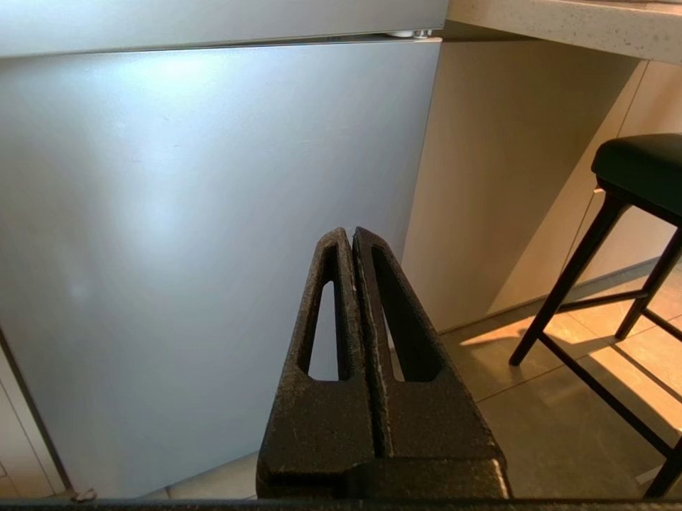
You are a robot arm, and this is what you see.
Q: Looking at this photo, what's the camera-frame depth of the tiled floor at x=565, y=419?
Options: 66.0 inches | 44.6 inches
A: 44.6 inches
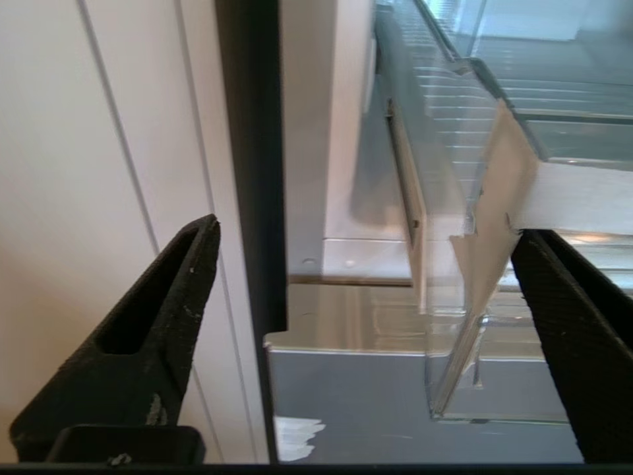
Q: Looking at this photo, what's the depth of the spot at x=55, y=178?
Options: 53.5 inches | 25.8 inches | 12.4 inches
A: 12.4 inches
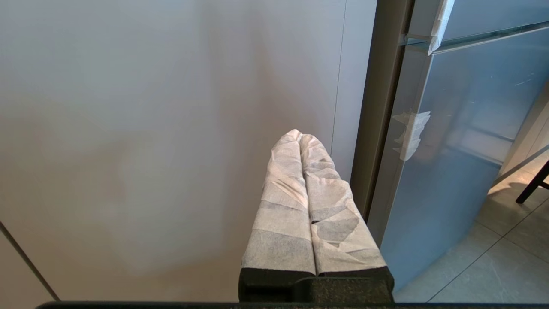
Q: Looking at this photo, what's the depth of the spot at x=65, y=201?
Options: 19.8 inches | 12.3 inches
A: 12.3 inches
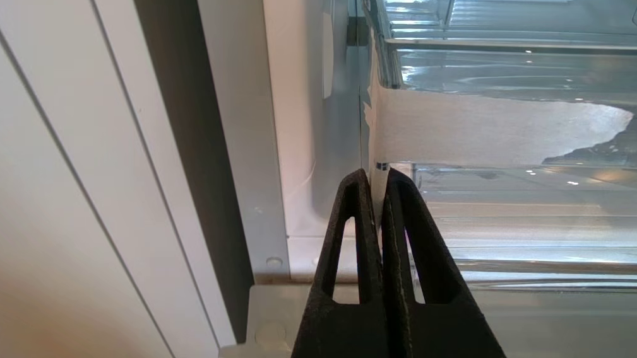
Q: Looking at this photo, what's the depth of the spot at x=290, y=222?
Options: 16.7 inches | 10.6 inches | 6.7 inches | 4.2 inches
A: 10.6 inches
